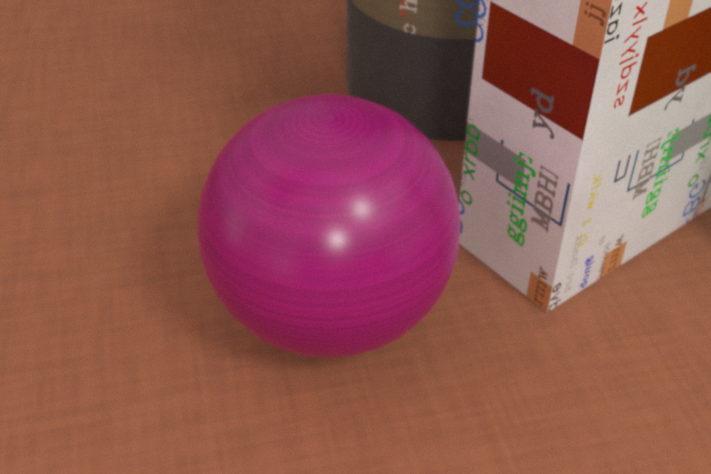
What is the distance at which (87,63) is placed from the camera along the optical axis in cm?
35.5

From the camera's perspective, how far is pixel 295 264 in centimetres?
20.2

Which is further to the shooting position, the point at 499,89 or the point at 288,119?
the point at 499,89

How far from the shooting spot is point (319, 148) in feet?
0.671

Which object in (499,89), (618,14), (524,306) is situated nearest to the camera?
(618,14)

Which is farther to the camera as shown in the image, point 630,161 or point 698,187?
point 698,187

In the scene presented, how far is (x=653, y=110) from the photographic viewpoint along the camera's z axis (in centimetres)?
23.1

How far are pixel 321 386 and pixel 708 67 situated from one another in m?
0.130

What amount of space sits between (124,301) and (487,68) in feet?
0.394

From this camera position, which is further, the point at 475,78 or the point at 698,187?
the point at 698,187

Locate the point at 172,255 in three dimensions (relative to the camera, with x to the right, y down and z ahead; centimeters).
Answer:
(-5.5, 0.6, 27.4)

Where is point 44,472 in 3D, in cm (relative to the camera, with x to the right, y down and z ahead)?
(-7.4, 5.6, 21.7)

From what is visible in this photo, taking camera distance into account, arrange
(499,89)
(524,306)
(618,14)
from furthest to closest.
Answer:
1. (524,306)
2. (499,89)
3. (618,14)

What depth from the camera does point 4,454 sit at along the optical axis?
221 millimetres

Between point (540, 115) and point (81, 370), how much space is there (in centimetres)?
13.6

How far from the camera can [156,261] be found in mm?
272

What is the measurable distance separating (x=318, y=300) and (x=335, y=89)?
154 mm

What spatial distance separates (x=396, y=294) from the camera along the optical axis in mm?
209

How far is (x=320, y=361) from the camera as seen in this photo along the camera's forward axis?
243 millimetres

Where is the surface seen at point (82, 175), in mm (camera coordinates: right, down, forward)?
(-91, -20, 302)

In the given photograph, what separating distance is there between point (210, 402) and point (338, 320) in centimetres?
4.7

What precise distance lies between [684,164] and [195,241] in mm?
146

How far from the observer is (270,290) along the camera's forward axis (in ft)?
0.676
